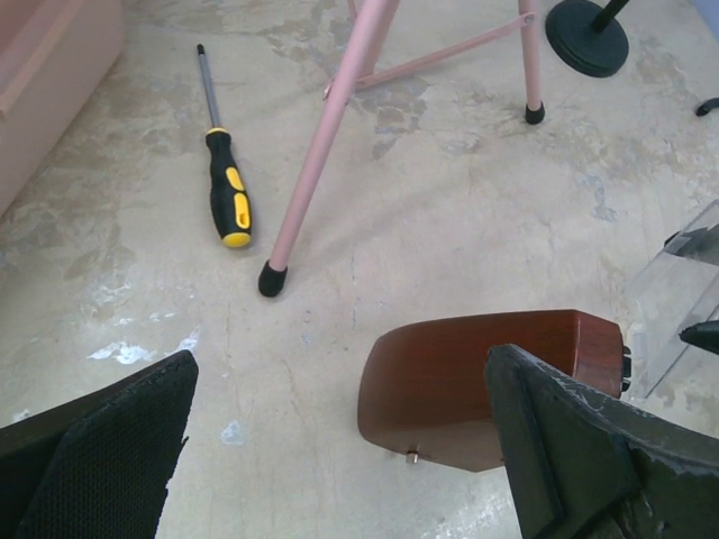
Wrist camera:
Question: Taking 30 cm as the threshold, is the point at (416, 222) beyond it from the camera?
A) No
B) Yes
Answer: B

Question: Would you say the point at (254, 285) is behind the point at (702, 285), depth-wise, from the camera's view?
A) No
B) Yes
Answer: B

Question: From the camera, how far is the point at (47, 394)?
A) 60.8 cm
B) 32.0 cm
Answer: B

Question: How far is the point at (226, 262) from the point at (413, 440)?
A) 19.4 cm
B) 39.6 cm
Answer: A

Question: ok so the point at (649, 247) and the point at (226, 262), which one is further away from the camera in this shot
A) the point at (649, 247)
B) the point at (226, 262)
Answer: A

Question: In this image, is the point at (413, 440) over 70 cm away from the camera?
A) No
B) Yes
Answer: A

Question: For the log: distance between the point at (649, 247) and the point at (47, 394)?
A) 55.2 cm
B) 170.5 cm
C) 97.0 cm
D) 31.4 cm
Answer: A

